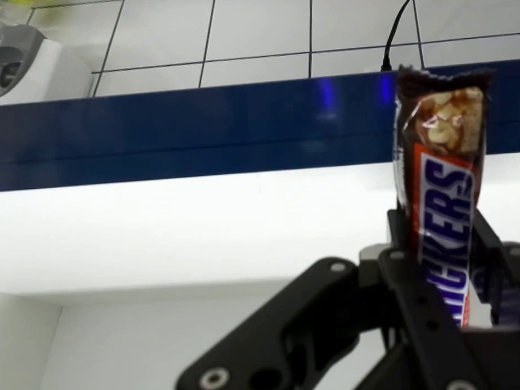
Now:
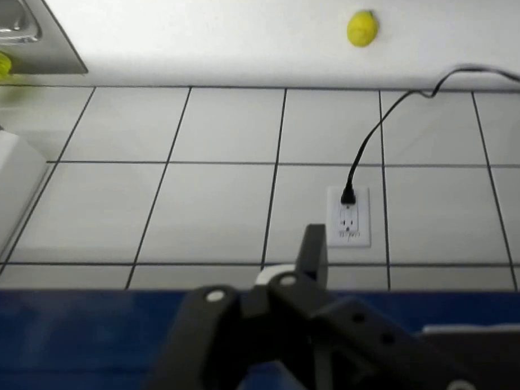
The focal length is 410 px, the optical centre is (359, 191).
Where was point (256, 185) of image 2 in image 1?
[294, 71]
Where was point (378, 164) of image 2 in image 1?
[414, 43]
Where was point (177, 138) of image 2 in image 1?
[209, 40]
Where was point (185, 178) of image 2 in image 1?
[224, 73]
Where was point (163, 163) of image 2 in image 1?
[200, 63]
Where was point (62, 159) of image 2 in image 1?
[105, 69]
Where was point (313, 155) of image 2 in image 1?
[346, 40]
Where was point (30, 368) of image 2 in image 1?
[114, 151]
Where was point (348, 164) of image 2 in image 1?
[382, 45]
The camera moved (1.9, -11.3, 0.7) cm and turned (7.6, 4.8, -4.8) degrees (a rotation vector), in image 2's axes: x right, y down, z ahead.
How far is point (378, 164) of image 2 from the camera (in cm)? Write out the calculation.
Match in image 1: (414, 43)
Lens distortion: small
With the camera's turn undone = (414, 43) rotated by (-7.6, -4.8, 4.8) degrees = (387, 106)
Shift in y = 106 - 164 = -58 px
Pixels from centre = 106 - 191 = -85 px
Depth = (focal length * move down - pixels from centre * move ahead) / shift = (410 * (-11.3) - (-85) * 0.7) / (-58) = (-4633 - (-59.5)) / (-58) = -4573.5 / (-58) = 78.9 cm
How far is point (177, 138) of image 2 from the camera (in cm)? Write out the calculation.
Match in image 1: (209, 40)
Lens distortion: small
With the camera's turn undone = (209, 40) rotated by (-7.6, -4.8, 4.8) degrees = (187, 82)
Shift in y = 82 - 138 = -56 px
Pixels from centre = 82 - 191 = -109 px
Depth = (focal length * move down - pixels from centre * move ahead) / shift = (410 * (-11.3) - (-109) * 0.7) / (-56) = (-4633 - (-76.3)) / (-56) = -4556.7 / (-56) = 81.4 cm
